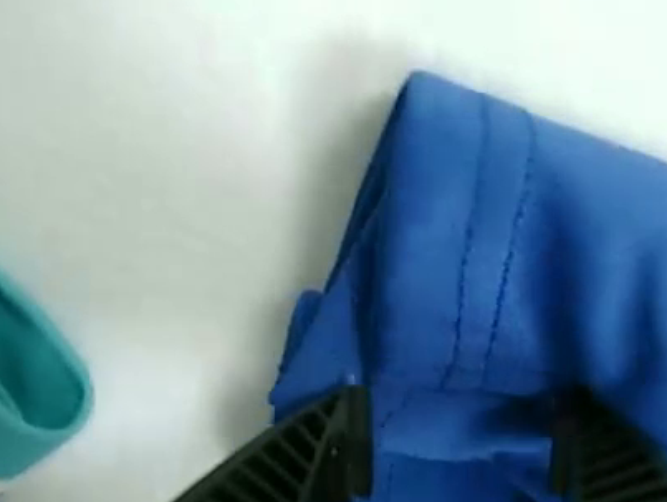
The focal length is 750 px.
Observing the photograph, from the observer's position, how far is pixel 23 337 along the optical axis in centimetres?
13.9

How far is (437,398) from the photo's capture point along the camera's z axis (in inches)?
5.11

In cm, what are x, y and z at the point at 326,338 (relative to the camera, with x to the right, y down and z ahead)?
(-0.1, 1.5, 12.9)

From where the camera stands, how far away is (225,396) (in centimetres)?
14.3

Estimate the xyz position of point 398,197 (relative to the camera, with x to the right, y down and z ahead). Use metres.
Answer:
(0.010, -0.008, 0.120)

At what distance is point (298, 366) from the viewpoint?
13.1cm

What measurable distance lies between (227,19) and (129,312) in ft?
0.180

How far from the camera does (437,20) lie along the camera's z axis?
0.124 meters

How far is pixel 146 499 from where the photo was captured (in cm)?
15.0

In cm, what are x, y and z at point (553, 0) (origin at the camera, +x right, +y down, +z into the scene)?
(3.5, -4.0, 12.1)

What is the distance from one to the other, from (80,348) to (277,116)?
0.187ft

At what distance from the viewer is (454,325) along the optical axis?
12.3 centimetres

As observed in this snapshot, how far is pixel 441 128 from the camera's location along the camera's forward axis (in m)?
0.119

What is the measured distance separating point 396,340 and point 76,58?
7.1 cm

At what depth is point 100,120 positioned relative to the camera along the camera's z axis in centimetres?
13.4

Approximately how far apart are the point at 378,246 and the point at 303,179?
19mm

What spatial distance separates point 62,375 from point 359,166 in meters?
0.066
